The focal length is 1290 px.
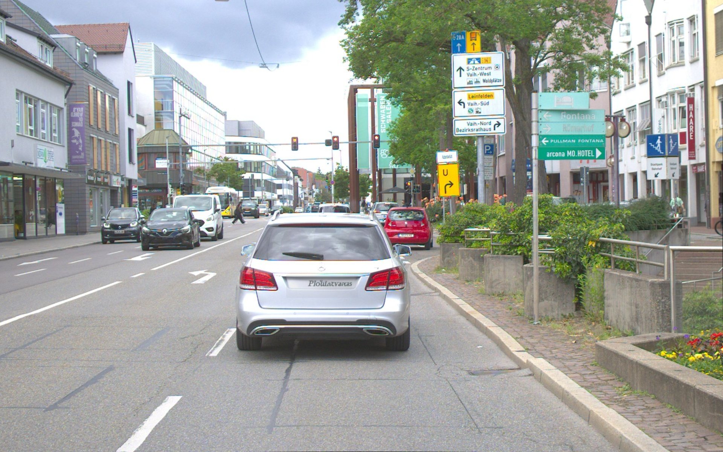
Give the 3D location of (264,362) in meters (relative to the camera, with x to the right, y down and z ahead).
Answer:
(-0.95, 1.41, 13.01)

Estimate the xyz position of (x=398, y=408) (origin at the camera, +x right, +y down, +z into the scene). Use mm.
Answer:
(304, 1427, 9908)

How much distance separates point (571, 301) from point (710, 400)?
7.69 metres

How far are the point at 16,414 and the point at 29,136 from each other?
48121 millimetres

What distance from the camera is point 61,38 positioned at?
7079cm

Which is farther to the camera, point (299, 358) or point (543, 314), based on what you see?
point (543, 314)

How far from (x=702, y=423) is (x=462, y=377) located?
12.5 feet

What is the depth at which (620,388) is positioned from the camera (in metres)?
10.2

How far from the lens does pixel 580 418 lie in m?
9.35

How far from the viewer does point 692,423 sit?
8514 mm

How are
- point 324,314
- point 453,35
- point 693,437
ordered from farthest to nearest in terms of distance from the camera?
point 453,35 > point 324,314 > point 693,437

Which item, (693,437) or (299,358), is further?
(299,358)

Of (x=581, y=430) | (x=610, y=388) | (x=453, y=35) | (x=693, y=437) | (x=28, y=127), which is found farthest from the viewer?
(x=28, y=127)

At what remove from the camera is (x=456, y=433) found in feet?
29.2

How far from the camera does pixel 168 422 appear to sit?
9207 mm

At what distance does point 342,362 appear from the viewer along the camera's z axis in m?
12.8

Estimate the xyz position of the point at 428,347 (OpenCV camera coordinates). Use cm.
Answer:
(77, 139, 1433)

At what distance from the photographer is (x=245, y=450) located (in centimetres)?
826

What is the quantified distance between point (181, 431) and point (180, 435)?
0.15 m

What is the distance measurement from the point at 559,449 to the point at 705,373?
2.06 metres

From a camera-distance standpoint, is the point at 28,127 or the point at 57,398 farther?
the point at 28,127

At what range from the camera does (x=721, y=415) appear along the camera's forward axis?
26.3ft

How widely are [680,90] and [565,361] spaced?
2202 inches
